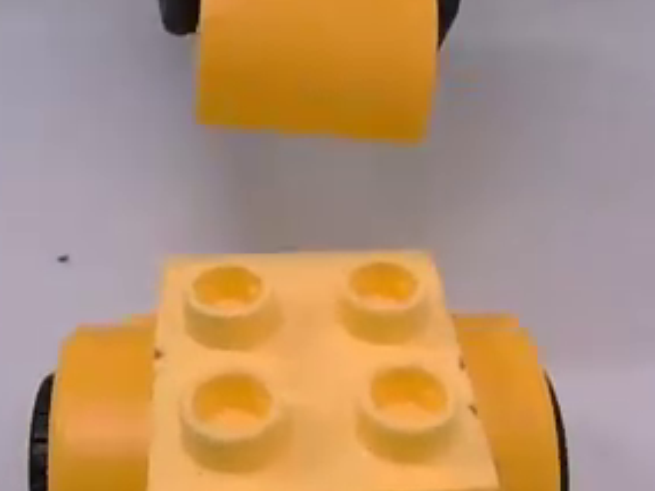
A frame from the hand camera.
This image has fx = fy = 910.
Q1. Camera-to-point at (566, 164) range? Use a full sentence.
A1. The distance from the camera to the point at (566, 164) is 0.200 m.

Q2. How far into the scene is the point at (176, 367), counting from the camera? Use a full sentence.
A2. Along the camera's viewing axis, the point at (176, 367) is 0.091 m out.

Q3. Need depth of the point at (98, 229) from the camera. Use a full sentence.
A3. The depth of the point at (98, 229) is 0.175 m.

Q4. Who's farther from the camera here, the point at (72, 413) or the point at (570, 42)? Use a full sentence.
A4. Checking the point at (72, 413) against the point at (570, 42), the farther from the camera turns out to be the point at (570, 42).

Q5. Please compute the straight-line distance between the point at (72, 413) and the point at (176, 367). Use a full sentence.
A5. Between the point at (72, 413) and the point at (176, 367), the distance is 0.014 m.

Q6. What distance separates the point at (164, 346) from the camera? Use a full sentence.
A6. The camera sees the point at (164, 346) at a depth of 0.094 m.

Q7. How far is the point at (570, 42) to the point at (566, 164)? Use a full sentence.
A7. In the real scene, the point at (570, 42) and the point at (566, 164) are separated by 0.062 m, point to point.

